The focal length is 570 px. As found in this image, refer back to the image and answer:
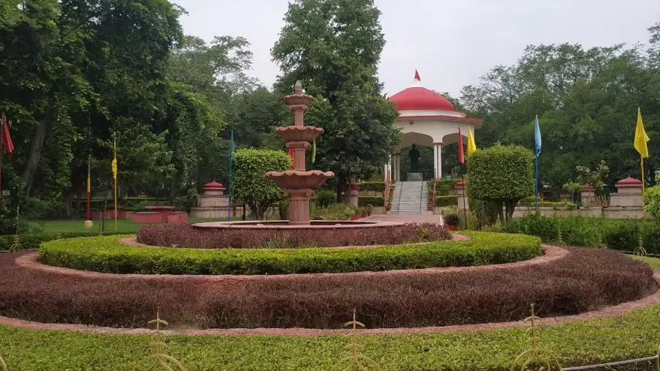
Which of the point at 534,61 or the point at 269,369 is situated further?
the point at 534,61

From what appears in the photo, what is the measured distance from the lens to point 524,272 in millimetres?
8825

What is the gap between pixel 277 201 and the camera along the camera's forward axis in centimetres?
2436

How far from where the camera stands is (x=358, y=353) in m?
4.80

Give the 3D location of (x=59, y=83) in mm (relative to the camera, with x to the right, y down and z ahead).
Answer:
(-10802, -4067, 22652)

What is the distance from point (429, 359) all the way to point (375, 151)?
79.5ft

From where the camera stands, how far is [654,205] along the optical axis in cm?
2041

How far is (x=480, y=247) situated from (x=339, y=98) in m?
20.5

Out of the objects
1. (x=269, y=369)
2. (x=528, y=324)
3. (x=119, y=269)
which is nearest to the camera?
(x=269, y=369)

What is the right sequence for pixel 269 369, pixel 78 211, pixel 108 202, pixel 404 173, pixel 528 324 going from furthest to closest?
pixel 404 173 > pixel 108 202 > pixel 78 211 > pixel 528 324 > pixel 269 369

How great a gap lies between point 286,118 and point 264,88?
1085 cm

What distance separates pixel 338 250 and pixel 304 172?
4.28 meters

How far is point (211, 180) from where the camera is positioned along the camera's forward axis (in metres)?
40.6

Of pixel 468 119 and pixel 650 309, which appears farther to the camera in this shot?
pixel 468 119

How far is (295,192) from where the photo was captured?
13.5 meters

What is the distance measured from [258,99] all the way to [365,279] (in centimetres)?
3397

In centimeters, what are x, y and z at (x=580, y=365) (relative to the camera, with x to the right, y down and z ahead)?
(224, 160, 519)

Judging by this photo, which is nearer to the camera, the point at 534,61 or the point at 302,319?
the point at 302,319

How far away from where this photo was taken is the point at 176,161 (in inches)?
1096

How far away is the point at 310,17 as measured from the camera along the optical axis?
3119cm

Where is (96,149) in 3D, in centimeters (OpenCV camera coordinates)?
(-1113, -170, 2712)

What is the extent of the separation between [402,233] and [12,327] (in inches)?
271

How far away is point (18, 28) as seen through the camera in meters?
20.6
